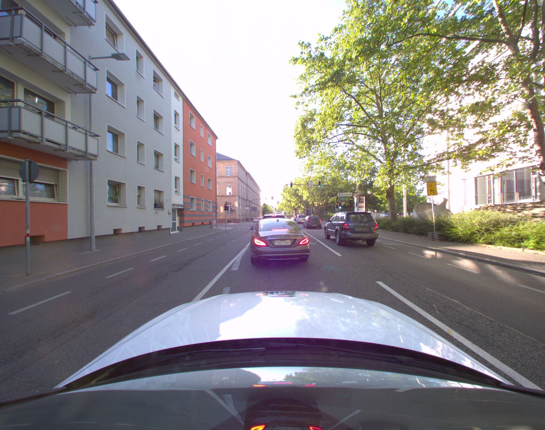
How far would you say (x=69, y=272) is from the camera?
19.8 ft

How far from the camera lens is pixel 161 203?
15010 mm

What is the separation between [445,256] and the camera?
7452 millimetres

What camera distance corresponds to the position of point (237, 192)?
44806 millimetres

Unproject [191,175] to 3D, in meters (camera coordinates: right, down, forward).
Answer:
(-8.69, -3.90, 20.89)

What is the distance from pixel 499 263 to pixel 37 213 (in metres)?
15.4

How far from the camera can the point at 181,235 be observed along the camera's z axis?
16504mm

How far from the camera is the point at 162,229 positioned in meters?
15.1

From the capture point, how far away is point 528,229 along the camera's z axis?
745 cm

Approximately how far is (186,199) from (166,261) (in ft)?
41.4

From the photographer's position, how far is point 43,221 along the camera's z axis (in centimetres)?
737

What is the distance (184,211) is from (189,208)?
1.09m

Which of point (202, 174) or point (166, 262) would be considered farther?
point (202, 174)

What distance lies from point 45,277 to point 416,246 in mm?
13921

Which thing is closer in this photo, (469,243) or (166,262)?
(166,262)

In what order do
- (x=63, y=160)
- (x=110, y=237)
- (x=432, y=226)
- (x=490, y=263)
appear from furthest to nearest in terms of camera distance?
(x=432, y=226), (x=110, y=237), (x=63, y=160), (x=490, y=263)

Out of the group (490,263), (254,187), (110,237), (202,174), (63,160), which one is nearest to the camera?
(490,263)

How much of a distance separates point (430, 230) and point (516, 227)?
147 inches

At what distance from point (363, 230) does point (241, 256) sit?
5690 mm

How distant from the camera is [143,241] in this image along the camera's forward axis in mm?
12270

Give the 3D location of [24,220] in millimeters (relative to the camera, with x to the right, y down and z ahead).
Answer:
(-8428, 209, 6821)

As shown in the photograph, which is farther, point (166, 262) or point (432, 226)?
point (432, 226)

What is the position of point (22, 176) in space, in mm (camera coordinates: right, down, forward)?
(-8773, -1284, 7047)
